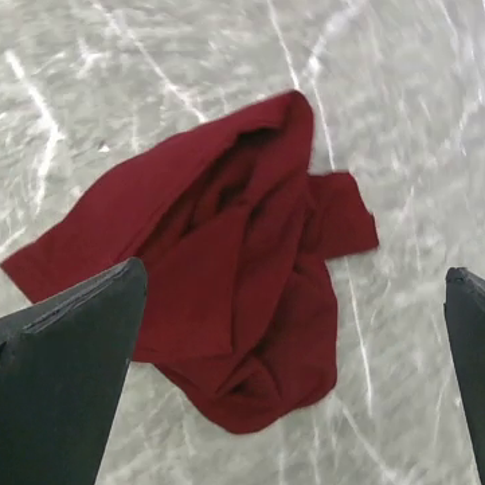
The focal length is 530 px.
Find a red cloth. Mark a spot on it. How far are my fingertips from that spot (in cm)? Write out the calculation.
Where the fingertips would meet: pixel (292, 278), depth: about 14.9 cm
Red cloth: pixel (233, 231), depth: about 34.8 cm
Forward = object depth - fingertip depth = 34.8 - 14.9 = 19.9 cm
Right of the fingertips: about -4.7 cm
Down from the fingertips: about -0.7 cm
Total distance = sqrt(forward^2 + right^2 + down^2) = sqrt(19.9^2 + (-4.7)^2 + (-0.7)^2) = 20.5 cm
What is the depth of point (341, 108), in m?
0.547
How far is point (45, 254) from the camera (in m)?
0.403
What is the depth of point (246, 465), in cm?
39.8
